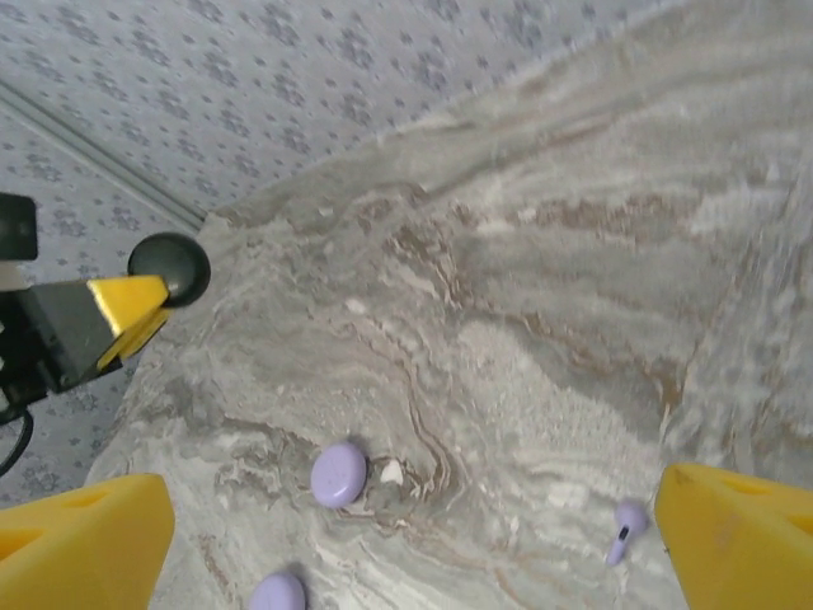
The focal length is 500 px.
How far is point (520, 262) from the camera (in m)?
0.395
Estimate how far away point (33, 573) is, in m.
0.062
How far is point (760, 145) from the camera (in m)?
0.321
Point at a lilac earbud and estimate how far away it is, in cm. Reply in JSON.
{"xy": [630, 514], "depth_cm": 26.1}
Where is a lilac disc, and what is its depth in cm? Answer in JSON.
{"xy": [339, 469], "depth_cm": 37.7}
